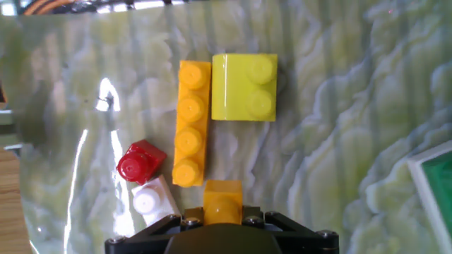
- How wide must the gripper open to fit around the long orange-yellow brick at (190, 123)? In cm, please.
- The long orange-yellow brick at (190, 123): about 3.1 cm.
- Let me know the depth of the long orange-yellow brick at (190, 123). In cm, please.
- Roughly 31.2 cm from the viewpoint.
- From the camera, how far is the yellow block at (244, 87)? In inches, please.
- Estimated at 11.7 in.
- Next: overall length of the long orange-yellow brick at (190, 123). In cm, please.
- close to 11.9 cm
